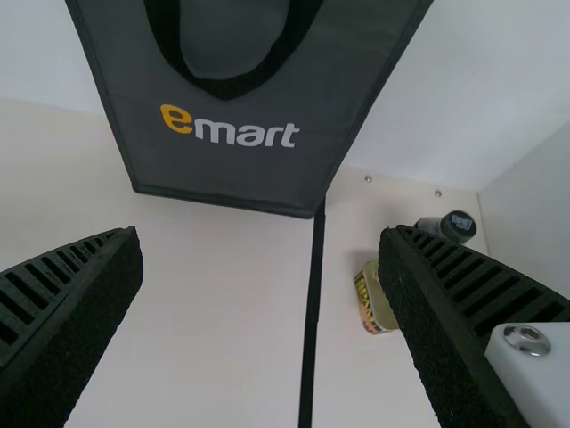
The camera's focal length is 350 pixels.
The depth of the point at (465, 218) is 17.1 inches.
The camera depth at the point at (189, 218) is 21.4 inches.
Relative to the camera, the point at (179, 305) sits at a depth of 18.8 inches.
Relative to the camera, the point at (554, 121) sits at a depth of 20.3 inches.
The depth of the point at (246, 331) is 18.8 inches.
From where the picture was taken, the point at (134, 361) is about 17.1 inches away.
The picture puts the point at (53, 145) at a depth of 22.1 inches.
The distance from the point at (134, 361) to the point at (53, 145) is 14.6 inches.
